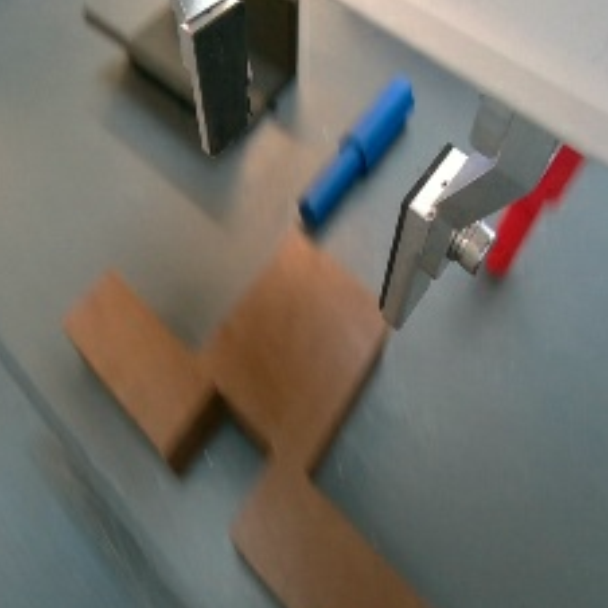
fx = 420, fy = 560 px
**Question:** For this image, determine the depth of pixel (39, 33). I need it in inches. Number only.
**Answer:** 12.7

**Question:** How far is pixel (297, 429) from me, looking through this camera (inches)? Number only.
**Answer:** 6.7

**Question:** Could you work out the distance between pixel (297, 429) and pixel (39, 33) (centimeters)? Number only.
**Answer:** 32.8

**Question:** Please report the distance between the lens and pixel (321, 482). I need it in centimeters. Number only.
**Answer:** 19.3

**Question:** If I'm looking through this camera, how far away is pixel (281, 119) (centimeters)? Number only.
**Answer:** 28.8

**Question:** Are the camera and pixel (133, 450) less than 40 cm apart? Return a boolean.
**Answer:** true

